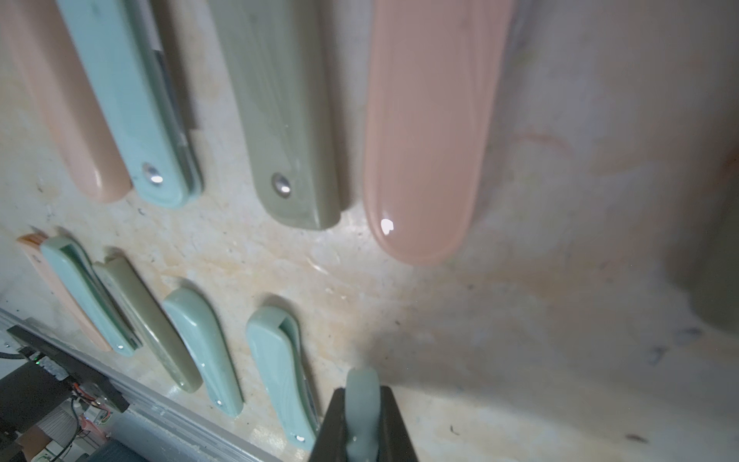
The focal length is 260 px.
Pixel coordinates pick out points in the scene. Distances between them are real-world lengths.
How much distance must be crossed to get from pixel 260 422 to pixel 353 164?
0.617 ft

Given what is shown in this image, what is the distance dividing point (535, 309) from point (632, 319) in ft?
0.06

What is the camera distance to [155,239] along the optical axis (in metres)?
0.11

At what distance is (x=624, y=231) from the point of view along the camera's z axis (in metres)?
0.05

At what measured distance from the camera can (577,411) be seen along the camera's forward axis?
7.2 cm

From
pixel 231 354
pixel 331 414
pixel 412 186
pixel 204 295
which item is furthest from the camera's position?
pixel 231 354

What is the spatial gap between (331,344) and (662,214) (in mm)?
94

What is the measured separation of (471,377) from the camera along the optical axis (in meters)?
0.08

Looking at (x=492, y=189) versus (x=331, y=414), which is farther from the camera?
(x=331, y=414)

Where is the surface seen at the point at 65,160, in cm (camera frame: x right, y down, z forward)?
(-10.6, -2.8, 9.1)

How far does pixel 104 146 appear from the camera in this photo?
8.6cm

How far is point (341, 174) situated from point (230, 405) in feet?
0.54

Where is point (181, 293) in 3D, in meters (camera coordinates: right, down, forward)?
(-0.086, 0.021, 0.121)

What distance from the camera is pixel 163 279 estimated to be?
126mm

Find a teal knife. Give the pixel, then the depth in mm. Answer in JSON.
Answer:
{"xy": [362, 382], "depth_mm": 83}

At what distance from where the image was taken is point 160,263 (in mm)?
119

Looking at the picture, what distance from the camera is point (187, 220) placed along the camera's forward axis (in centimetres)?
9.5

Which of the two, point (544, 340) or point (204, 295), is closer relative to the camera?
point (544, 340)
